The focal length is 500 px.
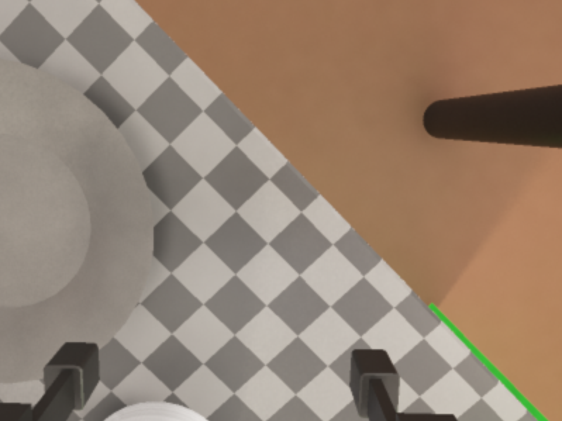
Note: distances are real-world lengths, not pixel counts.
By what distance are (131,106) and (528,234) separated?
1216mm

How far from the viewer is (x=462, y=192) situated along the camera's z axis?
4.033ft

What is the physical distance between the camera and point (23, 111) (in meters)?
0.236

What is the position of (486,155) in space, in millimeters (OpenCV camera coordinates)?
(483, -130, 1217)

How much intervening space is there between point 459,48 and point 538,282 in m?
0.600

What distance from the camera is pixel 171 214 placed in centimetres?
25.9

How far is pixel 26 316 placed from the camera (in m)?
0.257

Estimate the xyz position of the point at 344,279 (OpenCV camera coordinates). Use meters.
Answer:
(0.033, 0.037, 0.269)

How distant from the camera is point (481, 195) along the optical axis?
4.044 ft

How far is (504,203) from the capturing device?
123.9 cm

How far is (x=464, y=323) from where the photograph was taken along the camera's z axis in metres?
1.287

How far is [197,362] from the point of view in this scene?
273 millimetres

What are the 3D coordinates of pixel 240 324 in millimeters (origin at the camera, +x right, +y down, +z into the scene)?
(-22, 62, 271)

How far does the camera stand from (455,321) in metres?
1.285
